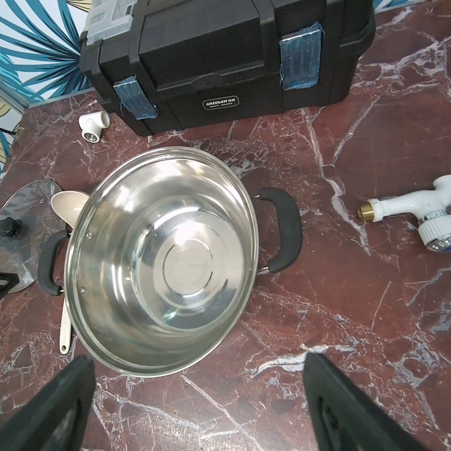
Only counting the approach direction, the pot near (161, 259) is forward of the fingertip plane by 29.5 cm.
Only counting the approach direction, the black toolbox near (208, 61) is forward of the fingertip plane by 34.4 cm.
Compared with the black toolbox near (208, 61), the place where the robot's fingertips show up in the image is lower.
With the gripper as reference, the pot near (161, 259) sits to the left.
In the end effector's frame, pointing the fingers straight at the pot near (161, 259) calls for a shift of 6.2 cm to the left and 15.6 cm down.
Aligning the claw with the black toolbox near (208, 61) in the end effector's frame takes 1.4 cm to the right and 11.6 cm up.
